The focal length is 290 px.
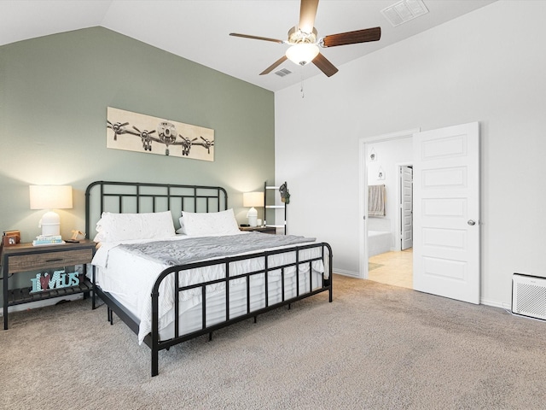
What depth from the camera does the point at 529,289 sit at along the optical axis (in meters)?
2.96

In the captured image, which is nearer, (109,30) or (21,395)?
(21,395)

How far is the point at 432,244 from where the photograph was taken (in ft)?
12.2

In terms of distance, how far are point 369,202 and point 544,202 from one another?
461 centimetres

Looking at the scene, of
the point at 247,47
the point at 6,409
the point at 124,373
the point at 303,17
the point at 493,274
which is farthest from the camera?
the point at 247,47

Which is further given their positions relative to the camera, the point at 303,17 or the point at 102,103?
the point at 102,103

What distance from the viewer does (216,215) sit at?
14.5 feet

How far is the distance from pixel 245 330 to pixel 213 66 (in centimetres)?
415

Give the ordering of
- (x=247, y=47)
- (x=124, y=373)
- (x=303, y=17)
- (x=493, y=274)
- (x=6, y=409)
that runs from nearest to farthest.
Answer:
(x=6, y=409)
(x=124, y=373)
(x=303, y=17)
(x=493, y=274)
(x=247, y=47)

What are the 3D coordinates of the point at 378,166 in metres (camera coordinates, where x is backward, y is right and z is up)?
(-7.53, 2.74, 1.01)

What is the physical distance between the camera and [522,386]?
1.85 meters

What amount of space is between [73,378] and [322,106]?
15.8 ft

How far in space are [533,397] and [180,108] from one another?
491 centimetres

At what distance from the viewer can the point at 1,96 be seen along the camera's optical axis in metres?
3.09

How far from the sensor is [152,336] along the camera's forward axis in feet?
6.43

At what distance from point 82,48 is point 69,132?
1.08 meters

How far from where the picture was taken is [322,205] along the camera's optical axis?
512 cm

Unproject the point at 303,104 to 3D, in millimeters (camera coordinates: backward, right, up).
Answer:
(-5406, 565, 1870)

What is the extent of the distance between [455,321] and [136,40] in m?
5.20

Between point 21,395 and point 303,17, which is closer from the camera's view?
point 21,395

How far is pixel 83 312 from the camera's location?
315 centimetres

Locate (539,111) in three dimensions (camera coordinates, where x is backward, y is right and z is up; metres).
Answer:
(-3.02, 2.78, 0.97)

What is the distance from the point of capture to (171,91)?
444 cm
